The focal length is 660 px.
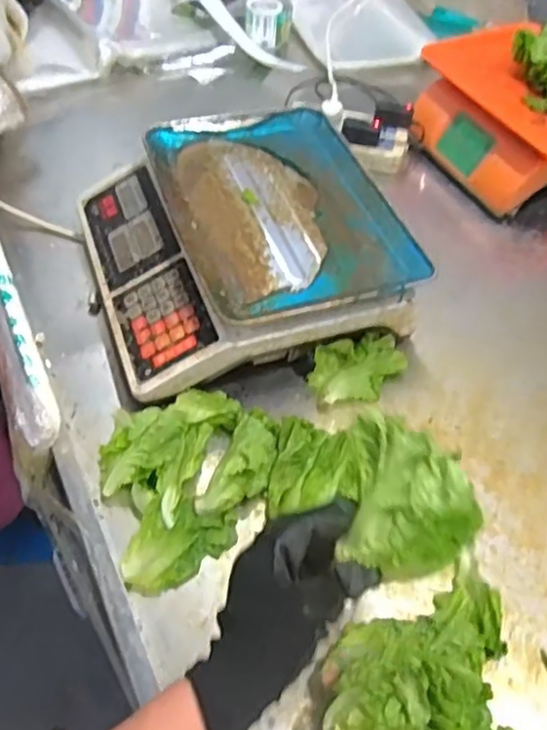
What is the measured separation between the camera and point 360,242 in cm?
70.4

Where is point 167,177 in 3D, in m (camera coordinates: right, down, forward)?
(-0.121, -0.213, 0.737)

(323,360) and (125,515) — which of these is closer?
(125,515)

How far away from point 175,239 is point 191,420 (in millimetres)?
204

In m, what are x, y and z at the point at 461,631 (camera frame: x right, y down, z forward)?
(0.148, 0.209, 0.536)

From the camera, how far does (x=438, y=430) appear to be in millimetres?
693

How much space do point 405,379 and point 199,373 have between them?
23.4 cm

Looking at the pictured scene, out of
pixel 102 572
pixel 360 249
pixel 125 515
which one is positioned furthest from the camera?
pixel 360 249

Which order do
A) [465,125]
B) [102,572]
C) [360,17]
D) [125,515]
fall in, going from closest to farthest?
1. [102,572]
2. [125,515]
3. [465,125]
4. [360,17]

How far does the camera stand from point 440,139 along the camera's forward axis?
0.93 meters

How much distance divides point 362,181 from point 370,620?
1.526 ft

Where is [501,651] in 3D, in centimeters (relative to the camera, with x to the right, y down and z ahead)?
(18.2, 22.8, 54.4)

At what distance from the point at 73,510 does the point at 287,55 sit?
2.947 ft

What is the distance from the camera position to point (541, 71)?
856 mm

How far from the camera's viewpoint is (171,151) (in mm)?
759

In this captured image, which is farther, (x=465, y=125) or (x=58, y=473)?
(x=465, y=125)

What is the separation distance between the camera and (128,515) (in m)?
0.60

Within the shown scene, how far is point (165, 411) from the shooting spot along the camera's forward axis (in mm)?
638

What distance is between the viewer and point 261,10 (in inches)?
42.42

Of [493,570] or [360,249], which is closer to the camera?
[493,570]

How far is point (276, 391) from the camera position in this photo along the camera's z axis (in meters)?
0.70

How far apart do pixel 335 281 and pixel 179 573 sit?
0.31m

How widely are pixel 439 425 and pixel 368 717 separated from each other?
31.6 cm
